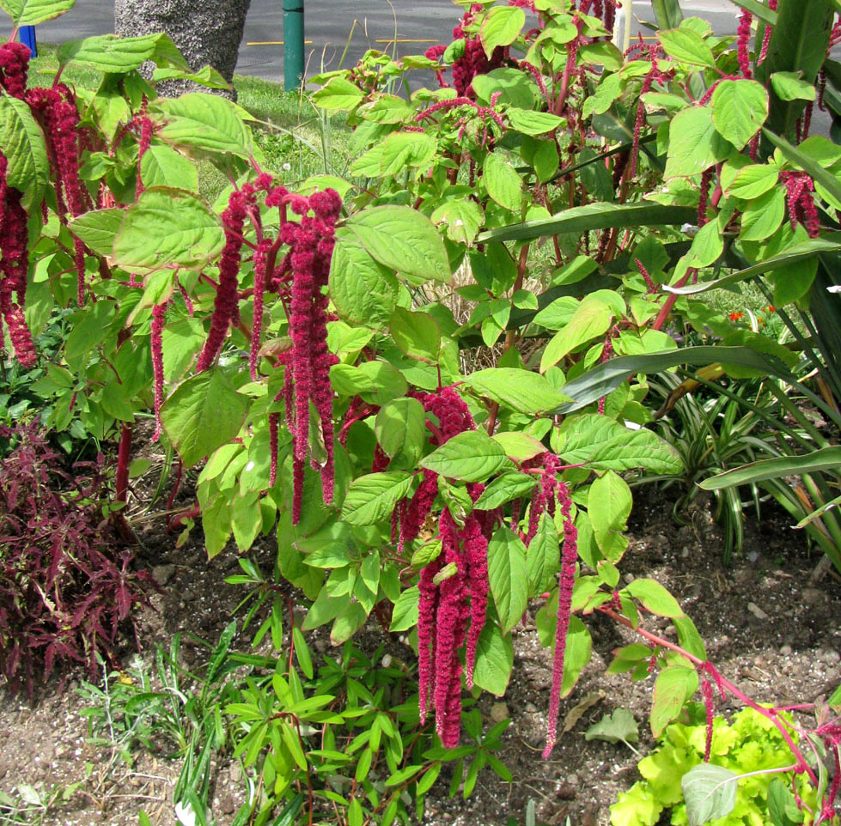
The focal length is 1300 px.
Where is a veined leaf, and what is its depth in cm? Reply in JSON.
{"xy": [593, 220], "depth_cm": 180.9}
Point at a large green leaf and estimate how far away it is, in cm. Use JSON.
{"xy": [658, 364], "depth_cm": 161.1}
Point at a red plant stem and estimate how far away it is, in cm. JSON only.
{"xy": [720, 681], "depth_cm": 156.5}
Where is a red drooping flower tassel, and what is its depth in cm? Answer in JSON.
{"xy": [561, 609], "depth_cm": 141.3}
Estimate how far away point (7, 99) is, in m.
1.42
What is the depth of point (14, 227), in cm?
147.9
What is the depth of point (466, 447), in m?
1.34
